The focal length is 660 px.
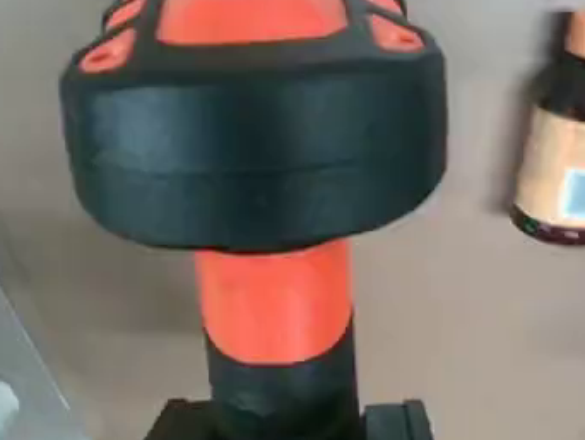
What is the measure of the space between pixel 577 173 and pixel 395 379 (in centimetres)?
16.9

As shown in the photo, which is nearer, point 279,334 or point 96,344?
point 279,334

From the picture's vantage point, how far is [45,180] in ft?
1.14

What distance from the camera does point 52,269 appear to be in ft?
1.22

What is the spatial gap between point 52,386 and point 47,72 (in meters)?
0.19

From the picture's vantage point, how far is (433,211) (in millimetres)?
335

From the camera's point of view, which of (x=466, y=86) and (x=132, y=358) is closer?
(x=466, y=86)

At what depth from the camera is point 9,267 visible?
1.231ft

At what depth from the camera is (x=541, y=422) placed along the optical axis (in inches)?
15.29

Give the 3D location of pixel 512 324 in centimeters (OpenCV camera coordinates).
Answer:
(12.3, 5.8, 36.0)

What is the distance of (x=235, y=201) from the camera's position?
8.3 centimetres

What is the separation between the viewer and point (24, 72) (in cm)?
32.4

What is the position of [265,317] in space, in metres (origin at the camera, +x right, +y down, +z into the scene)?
(-0.004, 0.015, 0.104)

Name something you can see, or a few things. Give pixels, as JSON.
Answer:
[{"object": "orange-and-black barcode scanner", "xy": [255, 96]}]

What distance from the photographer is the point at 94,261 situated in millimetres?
368

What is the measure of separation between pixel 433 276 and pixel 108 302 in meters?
0.18

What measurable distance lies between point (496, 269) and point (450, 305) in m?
0.03
